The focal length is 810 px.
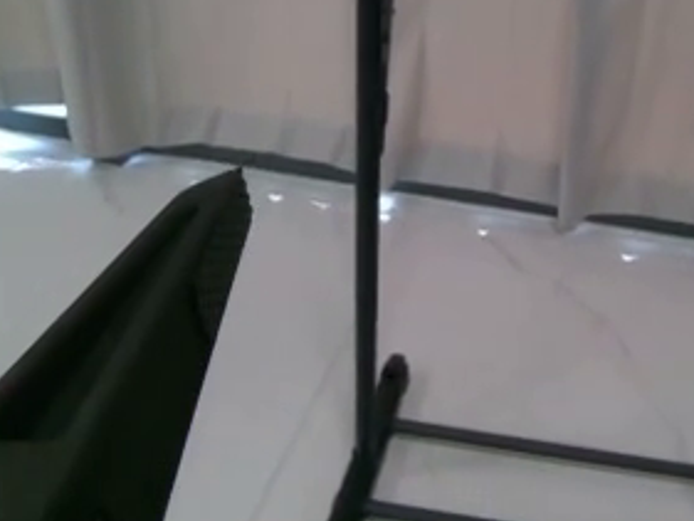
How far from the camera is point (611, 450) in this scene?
1.044 metres

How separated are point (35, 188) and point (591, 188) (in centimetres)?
106.3

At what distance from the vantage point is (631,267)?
144.4 cm

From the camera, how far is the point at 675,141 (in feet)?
4.826

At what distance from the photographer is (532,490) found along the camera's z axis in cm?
100.7

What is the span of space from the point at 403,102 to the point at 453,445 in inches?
29.58

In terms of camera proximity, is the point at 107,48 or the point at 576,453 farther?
the point at 107,48

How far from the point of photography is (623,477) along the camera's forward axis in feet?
3.334

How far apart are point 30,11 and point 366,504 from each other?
1.250 metres

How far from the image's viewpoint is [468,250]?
1487 millimetres

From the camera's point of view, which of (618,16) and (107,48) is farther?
(107,48)

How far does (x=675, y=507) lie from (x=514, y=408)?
25.7 centimetres

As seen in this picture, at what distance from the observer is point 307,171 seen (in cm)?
168.9

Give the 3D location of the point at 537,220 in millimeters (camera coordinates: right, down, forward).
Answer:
(385, -78, 1575)

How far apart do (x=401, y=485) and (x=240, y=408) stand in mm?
254

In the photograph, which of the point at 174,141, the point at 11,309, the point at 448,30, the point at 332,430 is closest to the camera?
the point at 332,430

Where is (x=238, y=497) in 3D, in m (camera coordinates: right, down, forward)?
(-0.123, 0.283, 1.010)

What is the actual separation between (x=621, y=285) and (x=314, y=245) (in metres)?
0.562

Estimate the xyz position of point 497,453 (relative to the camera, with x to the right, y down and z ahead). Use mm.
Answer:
(203, 257, 1059)

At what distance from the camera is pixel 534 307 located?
4.393ft

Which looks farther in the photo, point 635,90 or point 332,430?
point 635,90

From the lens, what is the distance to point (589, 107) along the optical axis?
4.725ft

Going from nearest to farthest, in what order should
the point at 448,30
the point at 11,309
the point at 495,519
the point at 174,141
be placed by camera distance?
1. the point at 495,519
2. the point at 11,309
3. the point at 448,30
4. the point at 174,141
